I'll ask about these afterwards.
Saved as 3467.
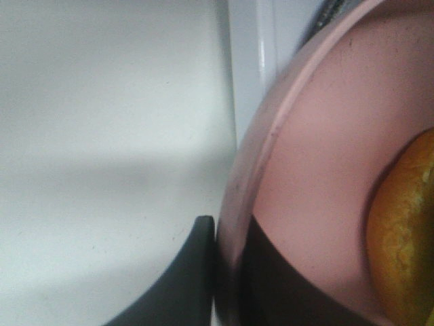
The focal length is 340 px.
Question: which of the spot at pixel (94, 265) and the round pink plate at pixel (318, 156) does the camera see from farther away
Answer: The spot at pixel (94, 265)

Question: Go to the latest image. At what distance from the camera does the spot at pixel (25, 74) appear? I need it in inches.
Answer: 5.9 in

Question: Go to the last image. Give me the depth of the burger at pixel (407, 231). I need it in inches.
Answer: 5.4 in

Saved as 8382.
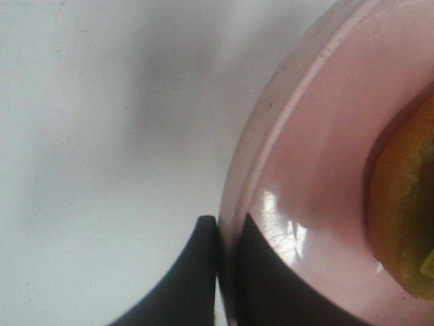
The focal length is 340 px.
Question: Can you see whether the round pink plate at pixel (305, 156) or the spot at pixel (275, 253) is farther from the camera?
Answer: The round pink plate at pixel (305, 156)

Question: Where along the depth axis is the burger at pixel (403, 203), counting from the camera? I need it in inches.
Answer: 5.0 in

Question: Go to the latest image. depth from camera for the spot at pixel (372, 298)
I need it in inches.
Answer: 5.8 in

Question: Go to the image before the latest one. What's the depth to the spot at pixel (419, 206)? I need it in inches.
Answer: 5.4 in

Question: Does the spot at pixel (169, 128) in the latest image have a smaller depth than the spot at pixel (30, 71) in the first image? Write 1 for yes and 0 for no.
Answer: 0

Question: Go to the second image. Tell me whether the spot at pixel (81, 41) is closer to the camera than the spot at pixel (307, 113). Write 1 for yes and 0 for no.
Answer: 0

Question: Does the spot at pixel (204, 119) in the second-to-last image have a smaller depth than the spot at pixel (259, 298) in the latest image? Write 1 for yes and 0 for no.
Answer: 0

